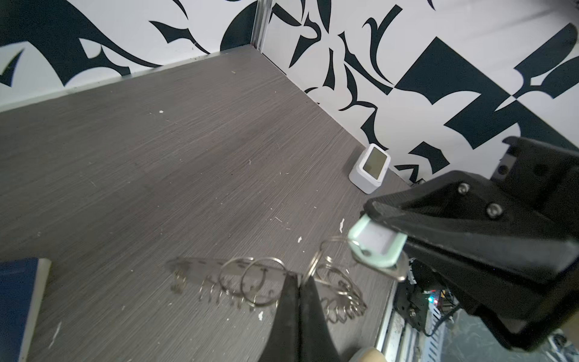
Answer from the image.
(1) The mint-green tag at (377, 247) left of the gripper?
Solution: No
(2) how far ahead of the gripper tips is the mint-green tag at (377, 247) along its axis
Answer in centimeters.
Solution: 1.3 centimeters from the fingertips.
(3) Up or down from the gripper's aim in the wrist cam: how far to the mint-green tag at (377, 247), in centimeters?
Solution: About 1.1 centimeters up.
